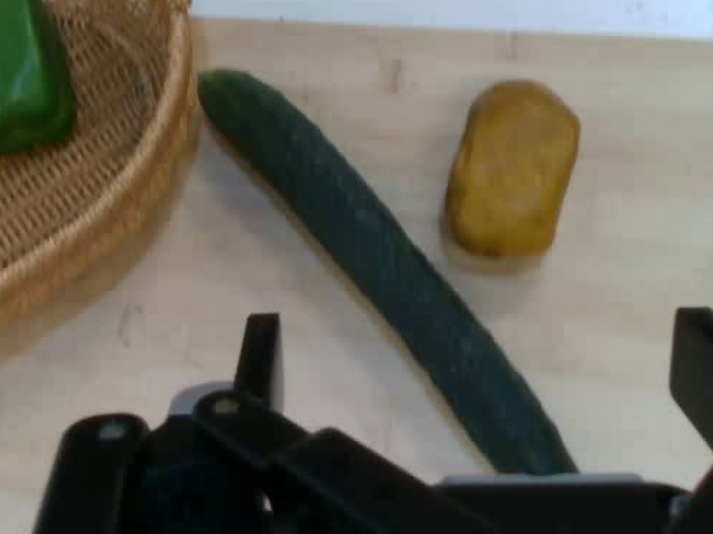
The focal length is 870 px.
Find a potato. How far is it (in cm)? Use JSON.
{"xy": [513, 170], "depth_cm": 41.2}
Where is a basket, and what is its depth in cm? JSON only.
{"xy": [61, 259], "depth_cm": 42.9}
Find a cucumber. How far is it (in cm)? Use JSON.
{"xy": [381, 259], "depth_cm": 42.0}
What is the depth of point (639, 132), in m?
0.47
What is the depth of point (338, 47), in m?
0.53
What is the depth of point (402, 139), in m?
0.49
